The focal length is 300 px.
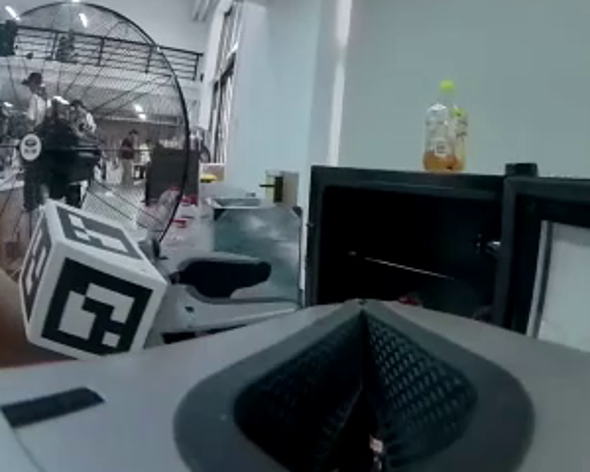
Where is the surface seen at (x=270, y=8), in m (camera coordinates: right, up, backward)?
(-0.352, 2.199, -2.441)

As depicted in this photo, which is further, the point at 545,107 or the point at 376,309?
the point at 545,107

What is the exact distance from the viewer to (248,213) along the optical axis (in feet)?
5.625

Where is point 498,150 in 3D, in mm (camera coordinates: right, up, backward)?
(744, 290, -896)

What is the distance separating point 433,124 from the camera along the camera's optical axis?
20.50 inches

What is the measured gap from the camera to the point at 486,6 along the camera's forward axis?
0.788m

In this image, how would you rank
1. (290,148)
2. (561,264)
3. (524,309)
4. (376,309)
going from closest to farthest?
(376,309), (561,264), (524,309), (290,148)

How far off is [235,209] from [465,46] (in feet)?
4.640

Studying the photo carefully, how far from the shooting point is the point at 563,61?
0.595 metres

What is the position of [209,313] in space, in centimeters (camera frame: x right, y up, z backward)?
(-6.3, -5.8, -22.7)

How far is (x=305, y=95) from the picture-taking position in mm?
1807

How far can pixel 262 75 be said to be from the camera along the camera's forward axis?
2.555m

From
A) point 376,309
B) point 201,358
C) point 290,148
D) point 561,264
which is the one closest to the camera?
point 201,358

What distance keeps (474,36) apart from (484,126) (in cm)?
40.1

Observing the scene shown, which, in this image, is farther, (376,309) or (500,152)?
(500,152)

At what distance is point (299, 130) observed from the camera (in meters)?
1.910

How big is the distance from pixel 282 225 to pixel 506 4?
5.297ft

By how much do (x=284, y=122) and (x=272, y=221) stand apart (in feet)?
2.692

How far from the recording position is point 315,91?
1748mm

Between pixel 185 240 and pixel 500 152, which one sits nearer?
pixel 500 152

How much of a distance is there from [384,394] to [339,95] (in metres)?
1.982

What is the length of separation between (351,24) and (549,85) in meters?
1.457

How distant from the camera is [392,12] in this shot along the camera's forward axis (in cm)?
128.3
